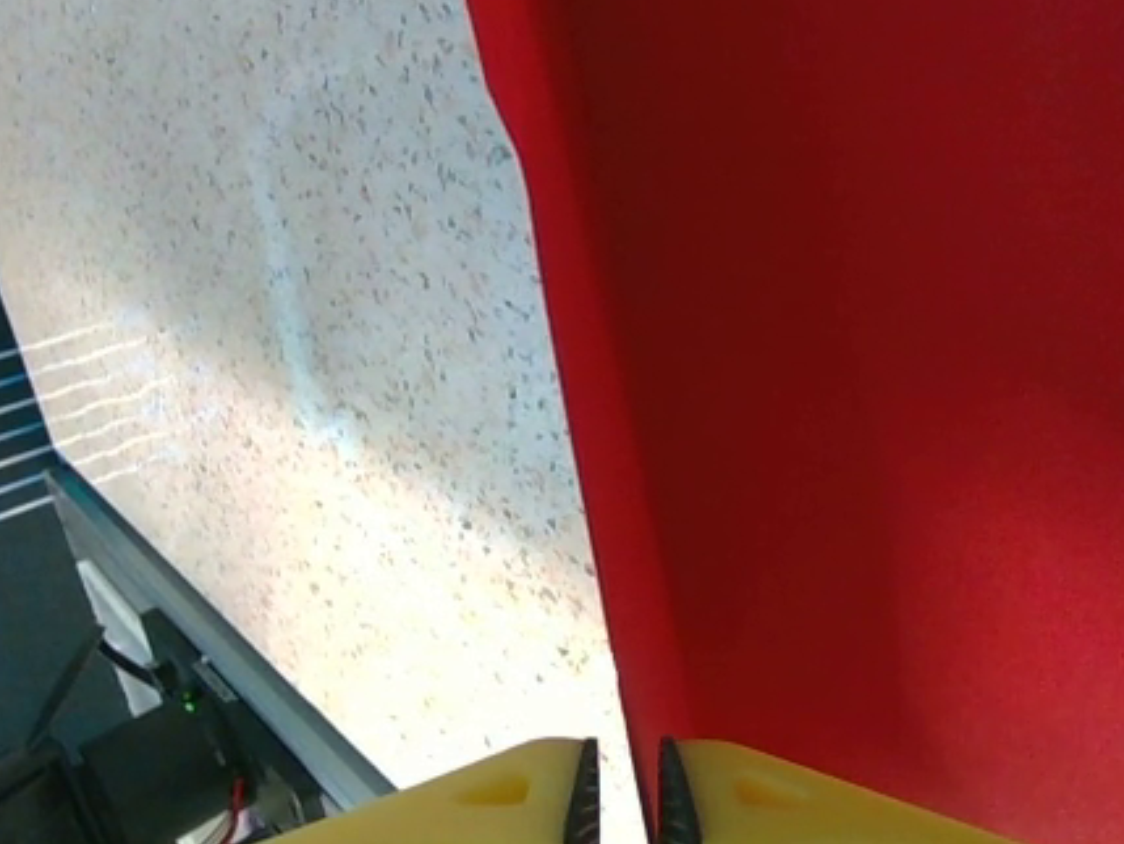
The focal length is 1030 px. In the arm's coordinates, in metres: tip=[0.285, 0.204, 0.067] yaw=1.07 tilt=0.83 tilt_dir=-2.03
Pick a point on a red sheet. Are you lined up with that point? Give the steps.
Red sheet: at (858, 45)
Spot straight below the gripper: (979, 531)
Error right in the picture ≈ -0.025 m
Error up in the picture ≈ 0.056 m
Picture right, in the arm's axes = (cos(yaw), sin(yaw)) = (cos(1.07), sin(1.07)) = (0.480, 0.877)
Picture up, in the arm's axes = (-sin(yaw), cos(yaw)) = (-0.877, 0.480)
Move = error right * picture right + error up * picture up = -0.025 * (0.480, 0.877) + 0.056 * (-0.877, 0.480) = (-0.061, 0.005) m
Goal = tip + move = (0.285, 0.204) + (-0.061, 0.005) = (0.224, 0.209) m
Length of the move = sqrt((-0.061)^2 + 0.005^2) = 0.061 m
Lined up (within 0.02 m)? 0.061 >= 0.02, so no
